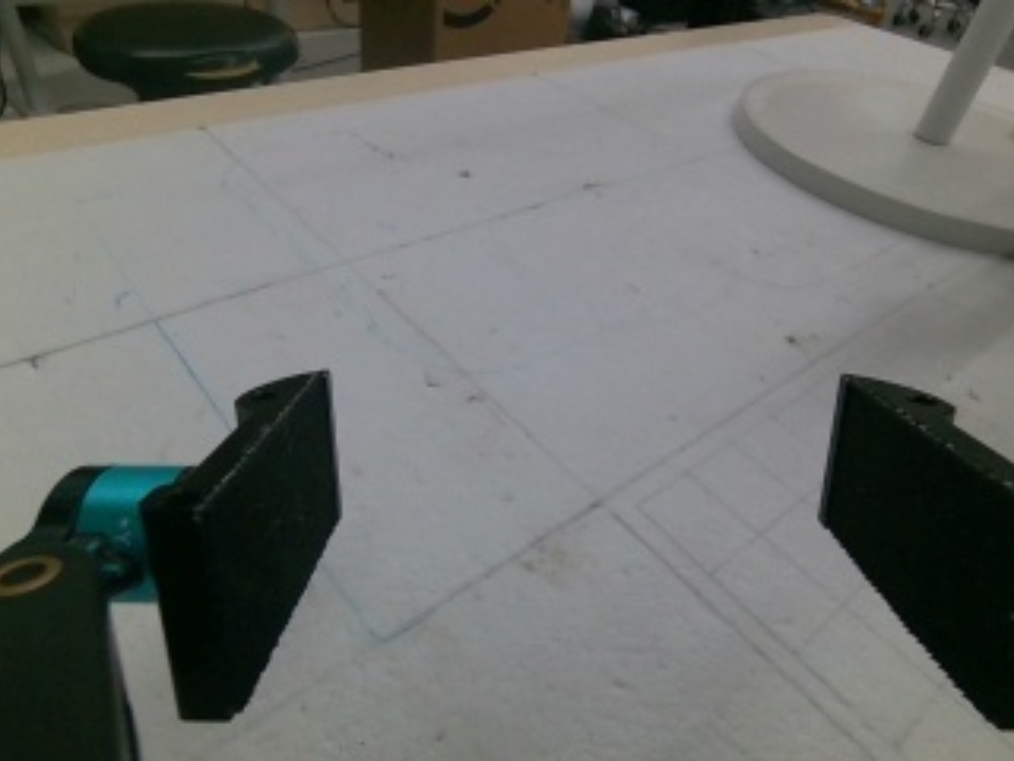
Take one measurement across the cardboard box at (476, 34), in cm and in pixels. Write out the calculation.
Physical size ≈ 57.0 cm
Edges: (362, 34), (568, 34)
Apparent size = 568 − 362 = 206 px
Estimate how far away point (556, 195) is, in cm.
29.7
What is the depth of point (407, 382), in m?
0.199
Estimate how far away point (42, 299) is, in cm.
20.8
